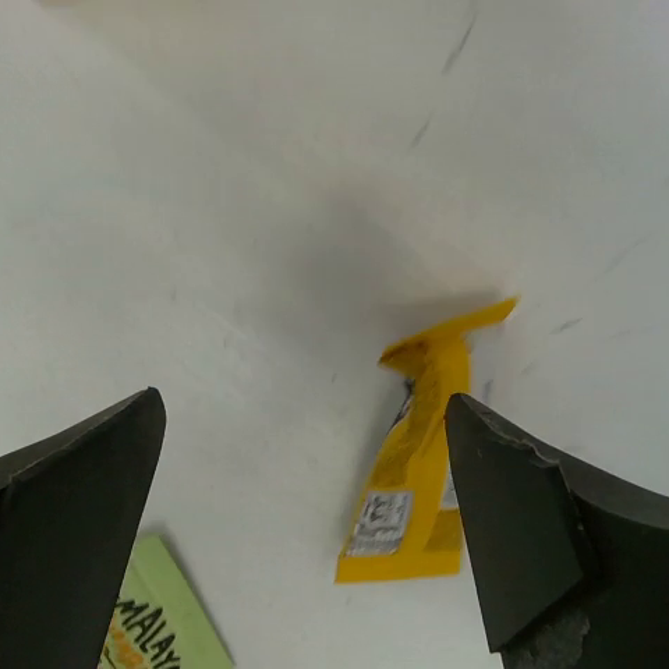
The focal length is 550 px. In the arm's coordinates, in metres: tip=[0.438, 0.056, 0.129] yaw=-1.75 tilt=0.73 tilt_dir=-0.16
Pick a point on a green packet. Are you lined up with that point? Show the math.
Green packet: pixel (160, 627)
Spot straight below the gripper: (316, 344)
Error right in the image ~ -0.079 m
Error up in the image ~ -0.151 m
Image right, in the arm's axes = (cos(yaw), sin(yaw)) = (cos(-1.75), sin(-1.75)) = (-0.178, -0.984)
Image up, in the arm's axes = (-sin(yaw), cos(yaw)) = (0.984, -0.178)
Move = error right * image right + error up * image up = -0.079 * (-0.178, -0.984) + (-0.151) * (0.984, -0.178) = (-0.135, 0.105) m
Target = tip + move = (0.438, 0.056) + (-0.135, 0.105) = (0.303, 0.161) m
Distance to move = sqrt((-0.135)**2 + 0.105**2) = 0.171 m
Lined up (within 0.02 m)? 0.171 >= 0.02, so no
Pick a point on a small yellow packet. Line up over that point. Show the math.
Small yellow packet: pixel (404, 535)
Spot straight below the gripper: (316, 344)
Error right in the image ~ 0.042 m
Error up in the image ~ -0.086 m
Image right, in the arm's axes = (cos(yaw), sin(yaw)) = (cos(-1.75), sin(-1.75)) = (-0.178, -0.984)
Image up, in the arm's axes = (-sin(yaw), cos(yaw)) = (0.984, -0.178)
Move = error right * image right + error up * image up = 0.042 * (-0.178, -0.984) + (-0.086) * (0.984, -0.178) = (-0.092, -0.026) m
Target = tip + move = (0.438, 0.056) + (-0.092, -0.026) = (0.346, 0.030) m
Distance to move = sqrt((-0.092)**2 + (-0.026)**2) = 0.096 m
Lined up already (within 0.02 m)? 0.096 >= 0.02, so no
